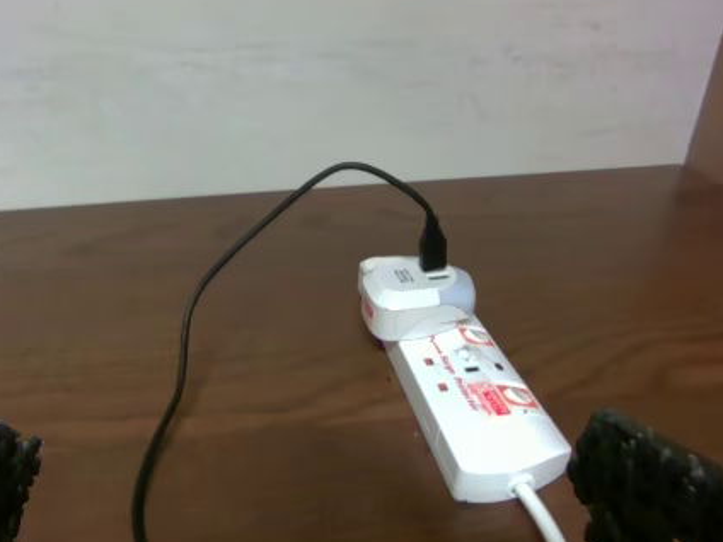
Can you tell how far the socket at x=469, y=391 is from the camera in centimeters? ~31.8 centimeters
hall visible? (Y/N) N
